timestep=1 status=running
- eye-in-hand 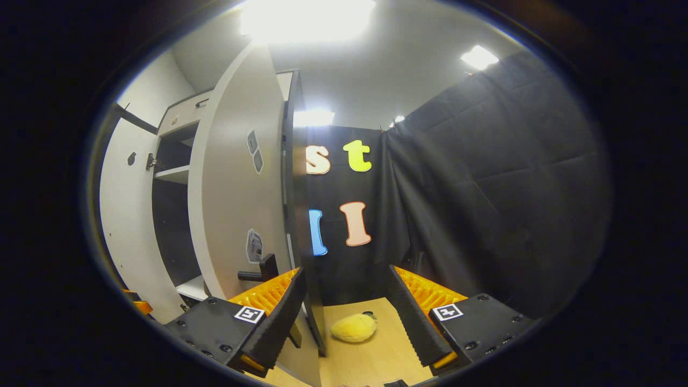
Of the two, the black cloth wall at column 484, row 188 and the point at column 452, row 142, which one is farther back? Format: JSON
{"result": "point at column 452, row 142"}
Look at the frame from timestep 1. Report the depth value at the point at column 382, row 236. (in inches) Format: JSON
{"result_in": 40.8}
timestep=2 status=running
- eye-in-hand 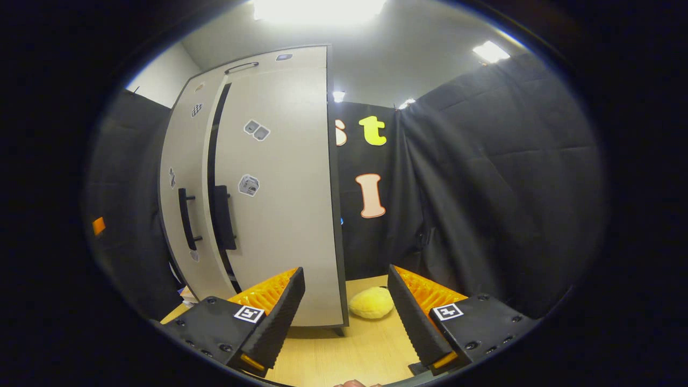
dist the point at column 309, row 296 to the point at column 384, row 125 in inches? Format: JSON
{"result_in": 48.4}
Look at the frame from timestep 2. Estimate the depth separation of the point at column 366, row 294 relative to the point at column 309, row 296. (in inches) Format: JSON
{"result_in": 8.2}
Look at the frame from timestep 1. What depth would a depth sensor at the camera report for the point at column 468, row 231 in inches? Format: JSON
{"result_in": 22.9}
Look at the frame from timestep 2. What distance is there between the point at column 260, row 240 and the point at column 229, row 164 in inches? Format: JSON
{"result_in": 7.0}
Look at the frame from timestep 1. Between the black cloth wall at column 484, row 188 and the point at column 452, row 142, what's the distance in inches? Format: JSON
{"result_in": 11.6}
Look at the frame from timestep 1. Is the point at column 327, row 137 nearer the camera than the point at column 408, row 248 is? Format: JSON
{"result": false}
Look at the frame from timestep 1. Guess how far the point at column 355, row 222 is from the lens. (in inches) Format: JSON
{"result_in": 40.1}
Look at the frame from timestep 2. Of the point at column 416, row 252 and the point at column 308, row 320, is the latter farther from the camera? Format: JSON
{"result": false}
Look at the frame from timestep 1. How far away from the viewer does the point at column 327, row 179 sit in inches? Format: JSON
{"result_in": 40.4}
